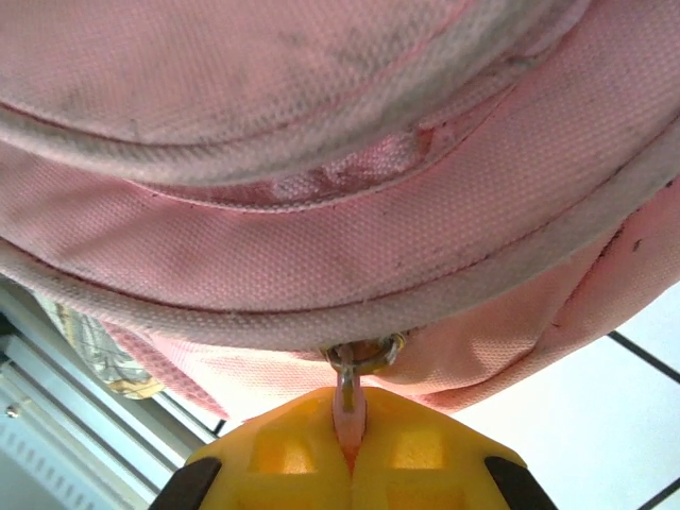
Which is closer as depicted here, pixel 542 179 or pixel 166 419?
pixel 542 179

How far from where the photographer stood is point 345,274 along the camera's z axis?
61 mm

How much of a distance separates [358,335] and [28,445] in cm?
40.8

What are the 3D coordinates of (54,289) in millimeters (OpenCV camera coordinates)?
(-48, 5, 70)

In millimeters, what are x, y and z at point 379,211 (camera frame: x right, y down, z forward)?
(6, -7, 62)

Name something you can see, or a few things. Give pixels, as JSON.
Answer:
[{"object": "small metal ring", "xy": [363, 353]}]

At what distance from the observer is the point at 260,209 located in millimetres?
66

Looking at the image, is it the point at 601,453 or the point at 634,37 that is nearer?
the point at 634,37

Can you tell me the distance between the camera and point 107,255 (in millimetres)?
70

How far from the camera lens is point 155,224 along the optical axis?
0.069 metres

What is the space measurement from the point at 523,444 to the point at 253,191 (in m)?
0.211

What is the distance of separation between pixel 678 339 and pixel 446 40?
195 mm

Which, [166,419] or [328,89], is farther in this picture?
[166,419]

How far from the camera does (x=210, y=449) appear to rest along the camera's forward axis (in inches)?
2.60

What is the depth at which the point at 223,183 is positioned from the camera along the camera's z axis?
6.0 centimetres

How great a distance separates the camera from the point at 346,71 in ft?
0.183

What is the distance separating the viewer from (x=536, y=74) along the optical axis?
61 mm

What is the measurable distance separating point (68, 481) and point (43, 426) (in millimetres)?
51
